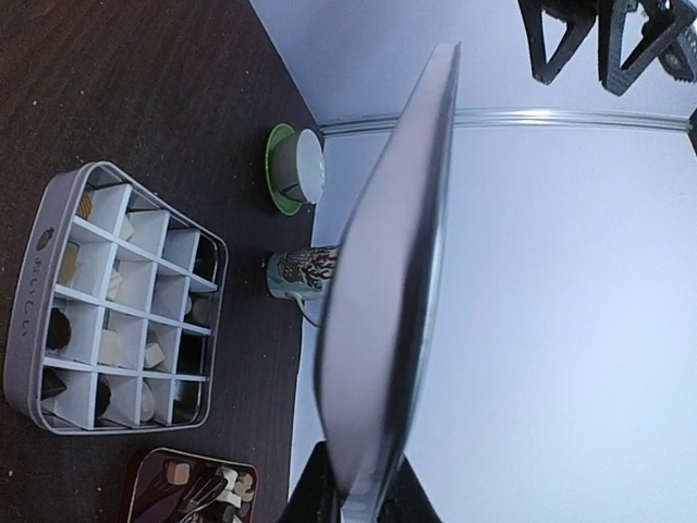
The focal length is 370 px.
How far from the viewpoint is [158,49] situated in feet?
1.000

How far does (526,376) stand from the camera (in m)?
0.596

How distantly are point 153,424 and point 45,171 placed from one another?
21.8 cm

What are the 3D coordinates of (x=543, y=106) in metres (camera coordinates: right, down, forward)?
(0.438, -0.350, 0.725)

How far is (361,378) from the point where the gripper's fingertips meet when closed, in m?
0.051

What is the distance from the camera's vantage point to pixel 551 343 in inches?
23.76

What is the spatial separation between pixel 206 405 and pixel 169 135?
27.3 cm

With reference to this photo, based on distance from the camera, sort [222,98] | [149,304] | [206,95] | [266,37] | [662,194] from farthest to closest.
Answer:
[662,194]
[266,37]
[222,98]
[206,95]
[149,304]

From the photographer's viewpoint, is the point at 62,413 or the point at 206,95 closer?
the point at 62,413

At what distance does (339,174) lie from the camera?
82.0 cm

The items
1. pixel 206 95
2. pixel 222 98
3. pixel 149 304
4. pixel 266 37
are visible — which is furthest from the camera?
pixel 266 37

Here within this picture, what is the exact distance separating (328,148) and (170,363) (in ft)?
2.217

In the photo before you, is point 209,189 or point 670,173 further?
point 670,173

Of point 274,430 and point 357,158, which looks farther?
point 357,158

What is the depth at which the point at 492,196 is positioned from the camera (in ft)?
2.384

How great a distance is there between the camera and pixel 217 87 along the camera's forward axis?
0.415 metres

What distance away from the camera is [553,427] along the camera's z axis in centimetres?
55.1

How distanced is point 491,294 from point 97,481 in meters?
0.660

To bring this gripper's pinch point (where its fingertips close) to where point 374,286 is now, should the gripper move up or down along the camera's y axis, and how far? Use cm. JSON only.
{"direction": "up", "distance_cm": 5.0}

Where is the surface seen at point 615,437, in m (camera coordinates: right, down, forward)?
(0.487, 0.332, 0.510)

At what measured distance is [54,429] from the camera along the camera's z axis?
0.507 ft

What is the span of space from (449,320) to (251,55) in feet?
1.860

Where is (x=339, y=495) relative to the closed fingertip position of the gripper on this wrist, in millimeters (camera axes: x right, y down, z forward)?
(-5, -7, -28)

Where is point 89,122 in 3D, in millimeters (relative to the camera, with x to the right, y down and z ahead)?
(-219, -113, 239)

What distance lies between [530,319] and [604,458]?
313 millimetres

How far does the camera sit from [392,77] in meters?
0.705

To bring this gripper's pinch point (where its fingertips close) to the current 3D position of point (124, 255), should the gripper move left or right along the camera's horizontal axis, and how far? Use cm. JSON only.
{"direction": "left", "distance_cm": 17.9}
